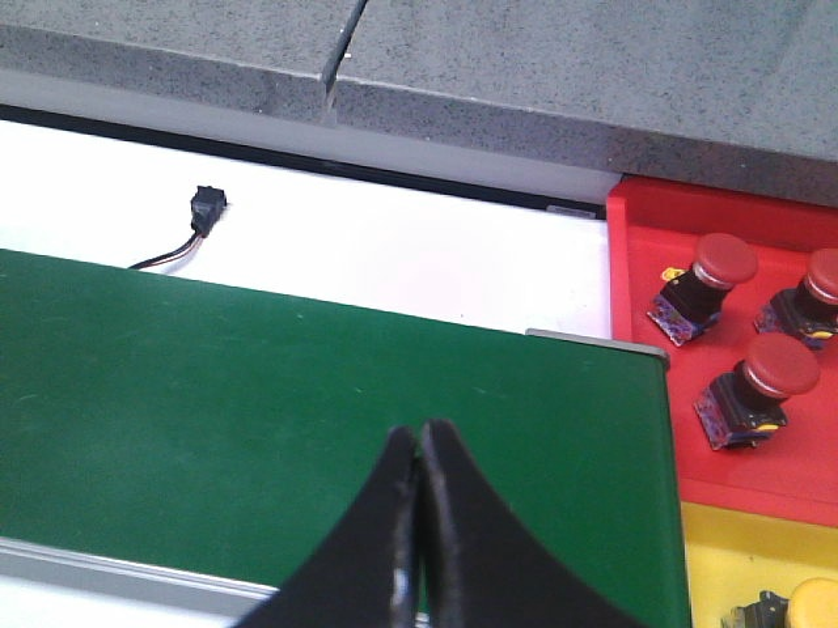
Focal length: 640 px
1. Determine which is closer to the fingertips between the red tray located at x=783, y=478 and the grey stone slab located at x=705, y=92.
The red tray.
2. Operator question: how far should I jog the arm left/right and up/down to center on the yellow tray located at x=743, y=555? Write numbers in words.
Right: seventeen centimetres; down: eighteen centimetres.
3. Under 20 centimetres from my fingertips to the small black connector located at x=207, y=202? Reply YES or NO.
NO.
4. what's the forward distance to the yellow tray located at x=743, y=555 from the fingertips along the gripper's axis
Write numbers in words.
Nineteen centimetres.
